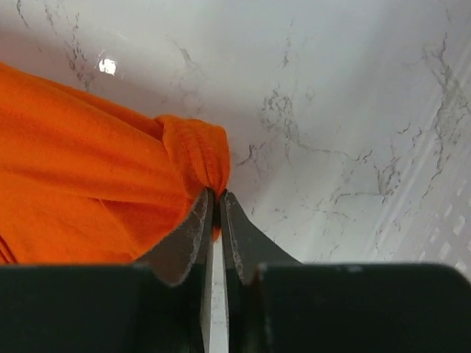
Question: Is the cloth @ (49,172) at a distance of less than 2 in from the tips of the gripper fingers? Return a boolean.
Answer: False

